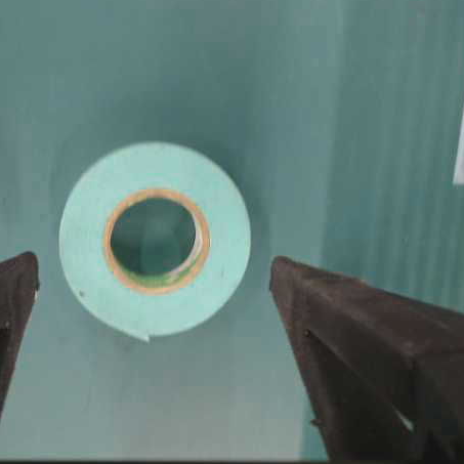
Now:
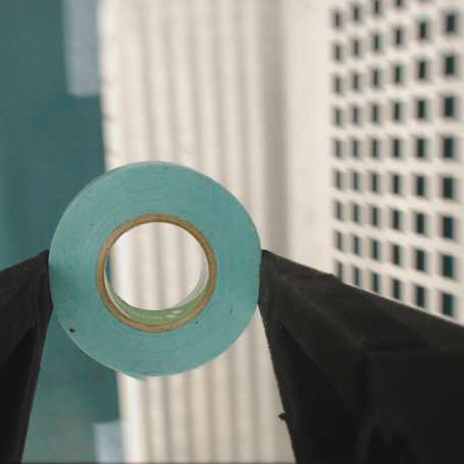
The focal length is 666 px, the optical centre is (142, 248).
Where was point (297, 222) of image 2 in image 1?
out of view
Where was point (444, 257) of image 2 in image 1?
out of view
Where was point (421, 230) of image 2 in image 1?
out of view
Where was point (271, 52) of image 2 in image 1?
out of view
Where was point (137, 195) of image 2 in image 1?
moved
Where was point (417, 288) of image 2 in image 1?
out of view
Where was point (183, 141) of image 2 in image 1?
out of view
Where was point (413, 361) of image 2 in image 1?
on the gripper
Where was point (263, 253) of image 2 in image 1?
on the gripper
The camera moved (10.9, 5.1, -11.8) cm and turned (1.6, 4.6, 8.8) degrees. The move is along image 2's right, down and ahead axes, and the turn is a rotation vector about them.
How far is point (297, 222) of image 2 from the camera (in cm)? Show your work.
Match in image 1: out of view, so can't triangulate
Estimated depth ≈ 34.9 cm
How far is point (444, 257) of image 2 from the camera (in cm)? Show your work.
Match in image 1: out of view, so can't triangulate
Estimated depth ≈ 26.2 cm
